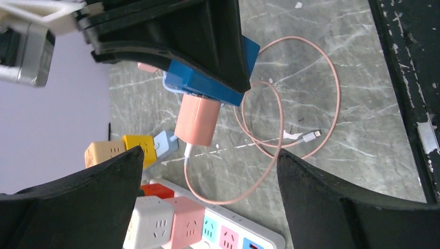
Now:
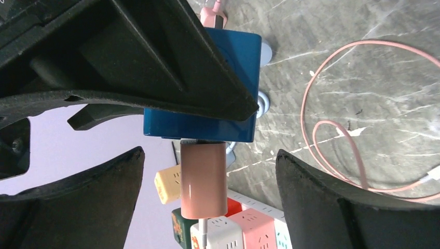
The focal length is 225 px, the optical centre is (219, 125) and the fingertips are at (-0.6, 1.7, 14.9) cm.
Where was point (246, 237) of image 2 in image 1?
[176, 219]
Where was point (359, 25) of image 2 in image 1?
[316, 50]
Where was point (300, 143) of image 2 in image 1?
[245, 140]
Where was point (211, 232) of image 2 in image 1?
[143, 207]
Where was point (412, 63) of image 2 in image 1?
[346, 88]
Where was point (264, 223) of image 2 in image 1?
[196, 210]
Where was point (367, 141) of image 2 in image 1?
[301, 144]
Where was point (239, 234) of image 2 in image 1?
[171, 214]
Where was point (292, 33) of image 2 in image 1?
[263, 43]
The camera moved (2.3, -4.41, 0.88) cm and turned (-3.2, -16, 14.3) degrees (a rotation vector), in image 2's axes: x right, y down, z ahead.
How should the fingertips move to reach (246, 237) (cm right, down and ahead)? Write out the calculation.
In image 1: (176, 219)
Lens distortion: small
With the camera's turn undone = (176, 219) rotated by (3.2, 16, -14.3) degrees = (261, 204)
Parallax in y = 204 - 237 = -33 px
Pixels from centre = 204 - 125 = 79 px
Depth = (focal length * move down - pixels from centre * move ahead) / parallax = (225 * (-4.41) - 79 * 0.88) / (-33) = (-992.25 - 69.52) / (-33) = -1061.77 / (-33) = 32.2 cm
Right of the camera = (x - centre x) * depth / focal length = (246 - 219) * 32.2 / 225 = 3.9 cm
Down from the camera = (y - centre y) * depth / focal length = (237 - 125) * 32.2 / 225 = 16.0 cm
Offset = (right, down, depth) - fingertips = (3.9, 16.0, 32.2) - (-0.6, 1.7, 14.9) = (4.5, 14.3, 17.3) cm
Would the fingertips close on that exact spot? no
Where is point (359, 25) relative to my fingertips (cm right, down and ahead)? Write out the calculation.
In image 1: (316, 50)
Lens distortion: small
With the camera's turn undone = (316, 50) rotated by (3.2, 16, -14.3) degrees = (377, -14)
Parallax in y = -14 - 25 = -39 px
Pixels from centre = -14 - 125 = -139 px
Depth = (focal length * move down - pixels from centre * move ahead) / parallax = (225 * (-4.41) - (-139) * 0.88) / (-39) = (-992.25 - (-122.32)) / (-39) = -869.93 / (-39) = 22.3 cm
Right of the camera ~ 14.1 cm
Down from the camera ~ -10.1 cm
Offset = (right, down, depth) - fingertips = (14.1, -10.1, 22.3) - (-0.6, 1.7, 14.9) = (14.7, -11.8, 7.4) cm
Would the fingertips close on that exact spot? no
